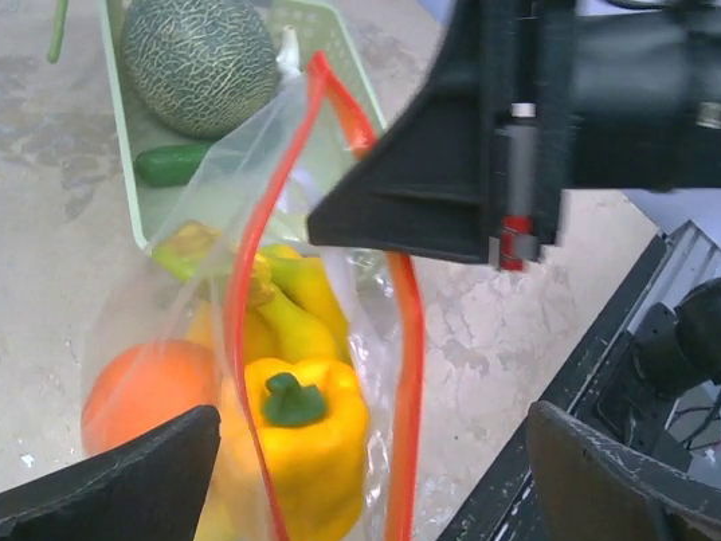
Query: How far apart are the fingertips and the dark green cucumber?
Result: 36.0 cm
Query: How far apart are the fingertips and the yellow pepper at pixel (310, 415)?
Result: 6.5 cm
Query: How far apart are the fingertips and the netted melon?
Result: 35.9 cm
